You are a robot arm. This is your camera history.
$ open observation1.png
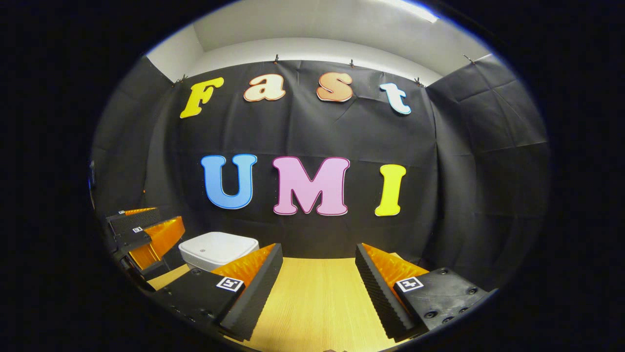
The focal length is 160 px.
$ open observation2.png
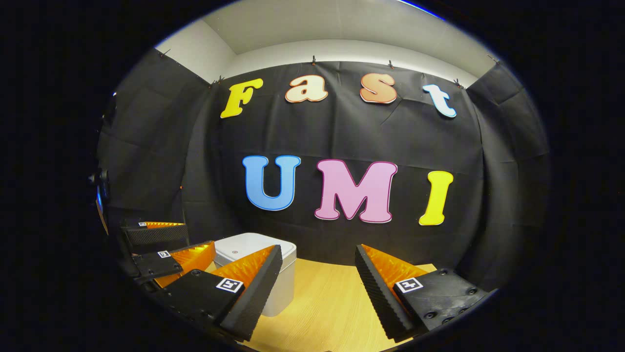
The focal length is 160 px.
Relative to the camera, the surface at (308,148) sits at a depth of 736 mm.
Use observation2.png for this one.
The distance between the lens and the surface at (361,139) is 679 mm.
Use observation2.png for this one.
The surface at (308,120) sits 742 mm from the camera.
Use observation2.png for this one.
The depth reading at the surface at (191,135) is 746 mm.
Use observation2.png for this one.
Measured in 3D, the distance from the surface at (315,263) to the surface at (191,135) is 1171 mm.
